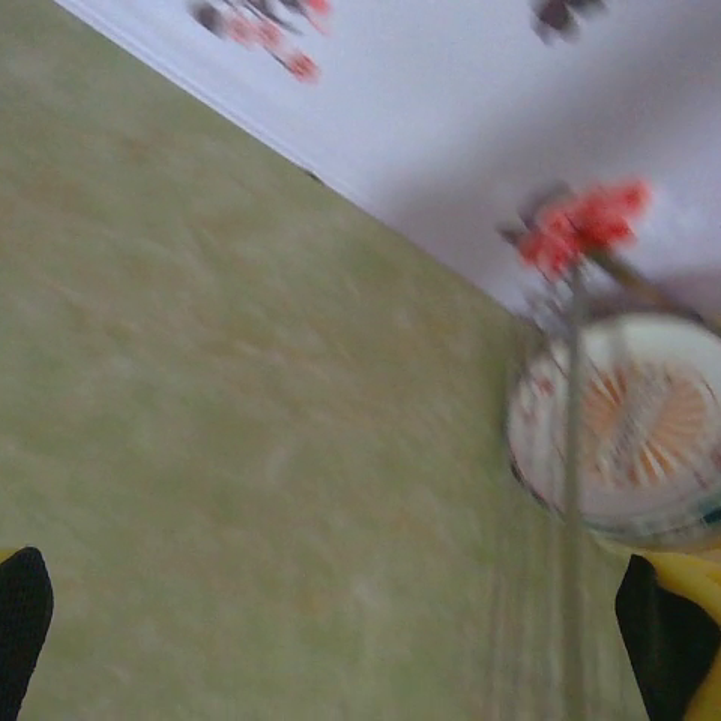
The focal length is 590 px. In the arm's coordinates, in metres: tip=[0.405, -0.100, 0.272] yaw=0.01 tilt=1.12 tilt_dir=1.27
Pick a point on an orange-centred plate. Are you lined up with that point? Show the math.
Orange-centred plate: at (643, 428)
Going straight down, the gripper lands at: (58, 637)
Error right in the picture: about 0.347 m
Error up in the picture: about 0.148 m
Picture right, in the arm's axes = (cos(yaw), sin(yaw)) = (cos(0.01), sin(0.01)) = (1.000, 0.010)
Picture up, in the arm's axes = (-sin(yaw), cos(yaw)) = (-0.010, 1.000)
Move = error right * picture right + error up * picture up = 0.347 * (1.000, 0.010) + 0.148 * (-0.010, 1.000) = (0.346, 0.151) m
Goal = tip + move = (0.405, -0.100) + (0.346, 0.151) = (0.751, 0.051) m
Distance to move = sqrt(0.346^2 + 0.151^2) = 0.378 m
Lined up (within 0.02 m)? 0.378 >= 0.02, so no
